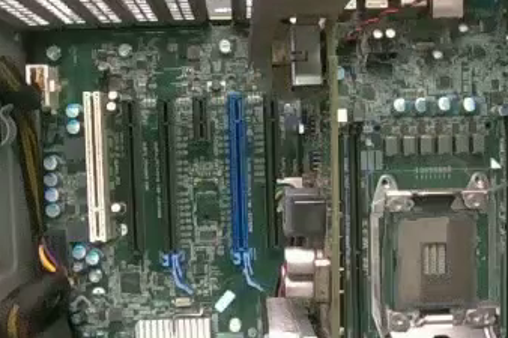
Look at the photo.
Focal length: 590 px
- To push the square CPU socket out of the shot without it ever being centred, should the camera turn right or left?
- left
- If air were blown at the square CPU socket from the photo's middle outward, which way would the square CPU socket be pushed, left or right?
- right
